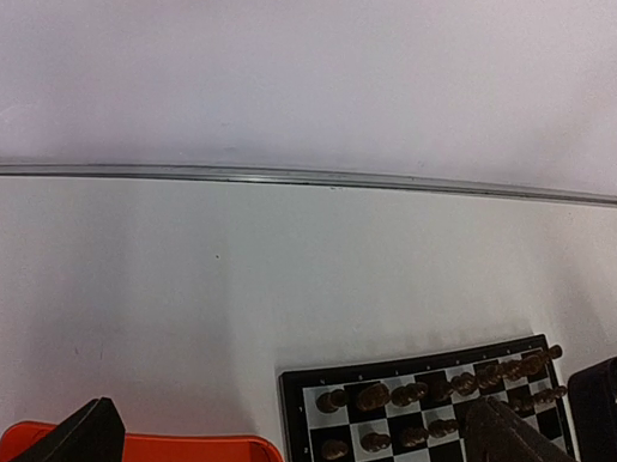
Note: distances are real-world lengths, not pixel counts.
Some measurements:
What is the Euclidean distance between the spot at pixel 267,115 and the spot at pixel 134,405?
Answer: The actual distance between the spot at pixel 267,115 and the spot at pixel 134,405 is close to 28.0 centimetres.
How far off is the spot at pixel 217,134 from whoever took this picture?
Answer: The spot at pixel 217,134 lies at roughly 38.7 centimetres from the camera.
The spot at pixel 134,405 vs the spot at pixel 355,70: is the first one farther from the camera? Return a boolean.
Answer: false
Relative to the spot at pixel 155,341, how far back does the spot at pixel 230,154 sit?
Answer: The range offset of the spot at pixel 230,154 beyond the spot at pixel 155,341 is 11.3 centimetres.
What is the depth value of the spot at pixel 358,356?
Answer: The camera sees the spot at pixel 358,356 at a depth of 33.5 centimetres.
